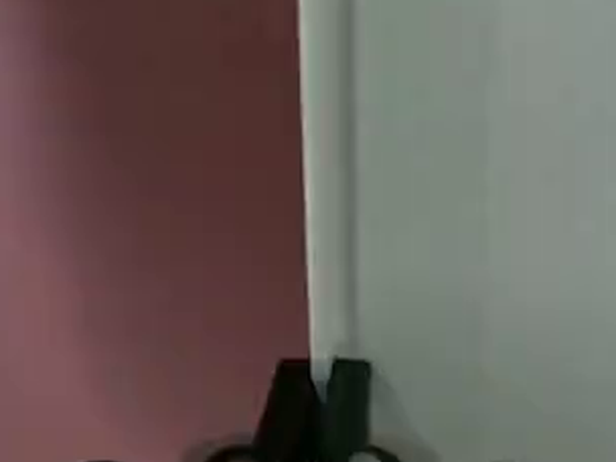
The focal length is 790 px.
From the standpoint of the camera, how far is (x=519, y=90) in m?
0.13

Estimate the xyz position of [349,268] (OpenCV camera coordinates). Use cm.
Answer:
(0.8, 0.6, 14.3)

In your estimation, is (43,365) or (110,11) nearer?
(110,11)

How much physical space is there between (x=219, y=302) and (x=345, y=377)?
80mm

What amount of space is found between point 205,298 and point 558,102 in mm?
116

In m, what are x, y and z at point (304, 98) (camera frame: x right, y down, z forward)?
(0.000, -0.024, 0.142)

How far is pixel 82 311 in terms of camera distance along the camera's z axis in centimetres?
22.1

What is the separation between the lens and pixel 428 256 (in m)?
0.14

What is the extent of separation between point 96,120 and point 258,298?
63 mm

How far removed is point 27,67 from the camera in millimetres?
189

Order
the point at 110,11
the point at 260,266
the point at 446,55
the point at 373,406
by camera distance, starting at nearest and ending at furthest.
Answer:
the point at 446,55
the point at 373,406
the point at 110,11
the point at 260,266

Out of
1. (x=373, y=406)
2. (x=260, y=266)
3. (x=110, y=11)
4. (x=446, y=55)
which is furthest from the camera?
(x=260, y=266)

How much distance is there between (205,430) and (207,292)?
47mm

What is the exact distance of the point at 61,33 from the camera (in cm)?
18.4

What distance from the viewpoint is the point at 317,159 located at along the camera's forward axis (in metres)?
0.14

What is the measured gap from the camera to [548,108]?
0.443 ft

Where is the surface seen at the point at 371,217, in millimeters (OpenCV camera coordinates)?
(11, -3, 140)

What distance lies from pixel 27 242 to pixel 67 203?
0.64 inches

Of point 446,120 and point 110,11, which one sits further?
point 110,11

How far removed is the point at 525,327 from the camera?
0.486 ft

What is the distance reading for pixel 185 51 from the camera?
0.18 m

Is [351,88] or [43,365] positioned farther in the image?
[43,365]
